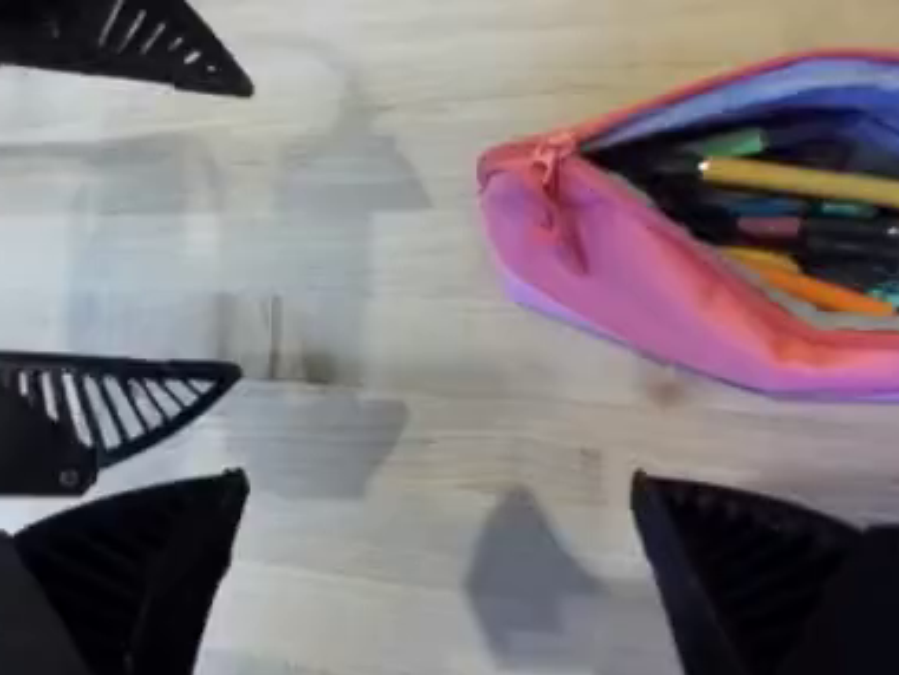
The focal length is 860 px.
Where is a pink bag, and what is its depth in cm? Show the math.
Location: (701, 298)
Endpoints: (798, 397), (805, 52)
Span in pixels = √((805 − 798)² + (397 − 52)²) = 345 px
Real span ≈ 11.5 cm
Distance from the camera = focal length × real span ÷ span in pixels = 860 × 11.5 ÷ 345 = 28.7 cm
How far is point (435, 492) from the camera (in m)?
0.405
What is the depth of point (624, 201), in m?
0.302
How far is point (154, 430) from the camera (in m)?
0.277
